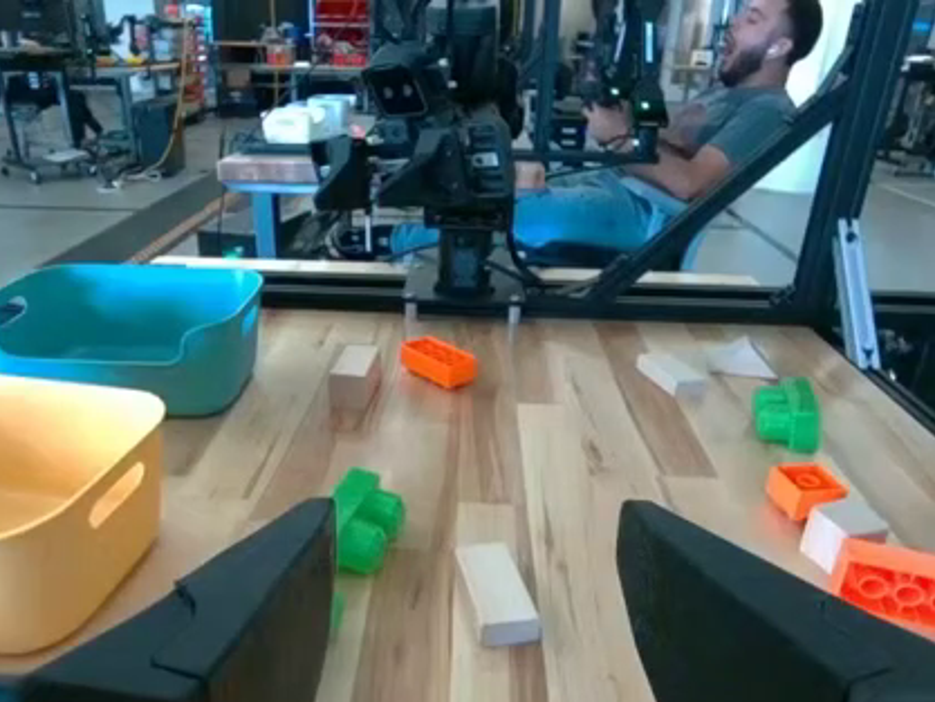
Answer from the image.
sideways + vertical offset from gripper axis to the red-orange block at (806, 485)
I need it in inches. 8.7in to the right, then 5.5in down
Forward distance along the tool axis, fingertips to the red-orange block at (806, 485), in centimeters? 30.5cm
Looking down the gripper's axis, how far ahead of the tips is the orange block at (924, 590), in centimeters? 21.3cm
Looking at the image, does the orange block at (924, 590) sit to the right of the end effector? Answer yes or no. Yes
